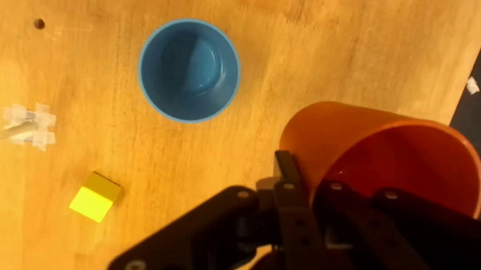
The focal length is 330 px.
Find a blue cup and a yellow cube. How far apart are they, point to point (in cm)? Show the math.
Blue cup: pixel (188, 63), depth ≈ 32.2 cm
Yellow cube: pixel (91, 203), depth ≈ 32.8 cm
Offset in the image plane ≈ 17.1 cm
Depth offset = 32.8 − 32.2 = 0.6 cm
Distance = √(offset in the image plane² + depth offset²) = √(17.1² + 0.6²) = 17.1 cm
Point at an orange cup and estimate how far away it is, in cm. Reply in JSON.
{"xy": [370, 148], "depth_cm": 20.2}
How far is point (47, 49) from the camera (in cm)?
30.6
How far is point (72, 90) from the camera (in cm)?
32.0
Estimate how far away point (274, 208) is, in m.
0.113
